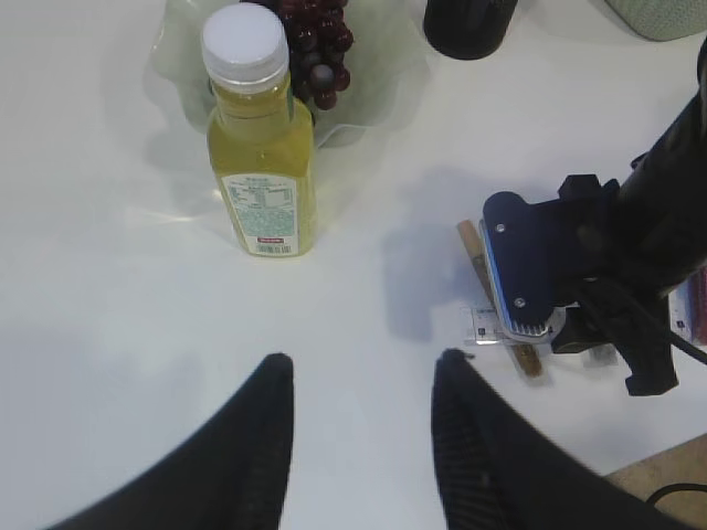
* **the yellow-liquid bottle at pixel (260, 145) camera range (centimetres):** 30.1
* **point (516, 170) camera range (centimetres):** 47.1
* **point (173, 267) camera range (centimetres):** 42.0
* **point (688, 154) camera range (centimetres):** 22.2
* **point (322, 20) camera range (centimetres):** 39.8
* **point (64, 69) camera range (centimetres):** 49.3
